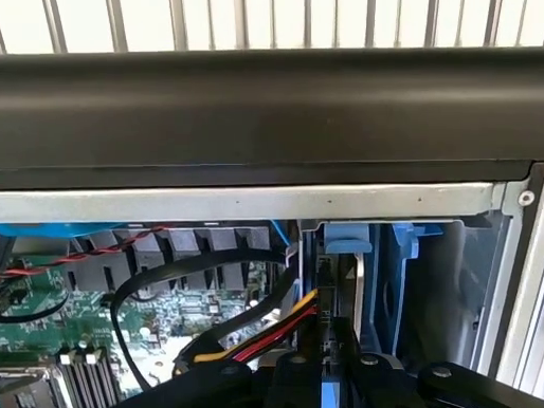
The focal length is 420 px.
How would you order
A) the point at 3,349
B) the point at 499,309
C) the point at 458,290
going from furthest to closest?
1. the point at 3,349
2. the point at 458,290
3. the point at 499,309

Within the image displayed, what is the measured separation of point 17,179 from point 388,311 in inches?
6.62

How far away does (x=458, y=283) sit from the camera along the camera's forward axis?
7.20 inches

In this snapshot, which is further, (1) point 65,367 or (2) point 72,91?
(1) point 65,367

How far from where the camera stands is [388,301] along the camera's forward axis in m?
0.205

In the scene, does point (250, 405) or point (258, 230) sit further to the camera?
point (258, 230)

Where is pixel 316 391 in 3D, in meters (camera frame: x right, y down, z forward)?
(0.010, 0.041, 0.089)

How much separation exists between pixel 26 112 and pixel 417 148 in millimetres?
112

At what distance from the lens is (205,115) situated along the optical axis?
0.119 m

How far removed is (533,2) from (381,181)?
0.222m

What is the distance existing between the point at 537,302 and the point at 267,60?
34.7 centimetres

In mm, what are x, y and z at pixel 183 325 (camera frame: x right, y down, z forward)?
(-71, 98, 336)

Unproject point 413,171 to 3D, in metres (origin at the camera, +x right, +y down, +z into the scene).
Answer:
(0.043, -0.010, 0.124)

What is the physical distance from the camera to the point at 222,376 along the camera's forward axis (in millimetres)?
97

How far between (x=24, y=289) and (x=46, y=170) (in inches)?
9.70

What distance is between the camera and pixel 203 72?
0.119 meters

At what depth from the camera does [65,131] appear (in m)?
0.122

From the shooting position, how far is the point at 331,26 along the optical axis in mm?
265

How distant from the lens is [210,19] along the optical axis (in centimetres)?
26.6

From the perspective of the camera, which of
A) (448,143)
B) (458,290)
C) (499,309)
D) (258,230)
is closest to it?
(448,143)

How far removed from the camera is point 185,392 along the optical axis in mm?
90

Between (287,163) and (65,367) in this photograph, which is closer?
(287,163)

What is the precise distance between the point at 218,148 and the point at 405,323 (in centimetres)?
15.9
